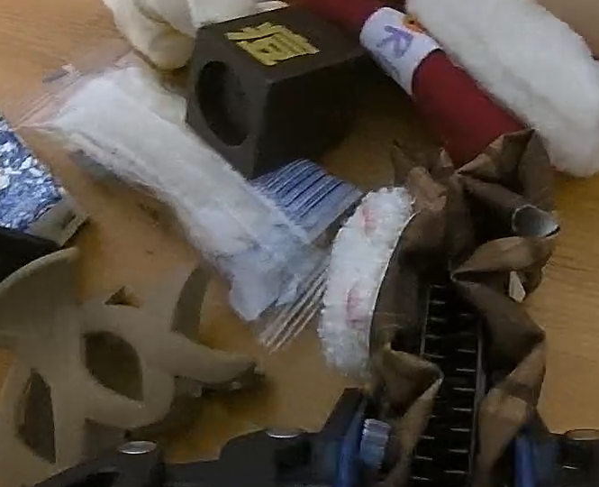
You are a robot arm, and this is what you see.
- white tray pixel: Can't see any white tray.
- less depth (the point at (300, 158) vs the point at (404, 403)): The point at (404, 403).
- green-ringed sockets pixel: No green-ringed sockets in this image.
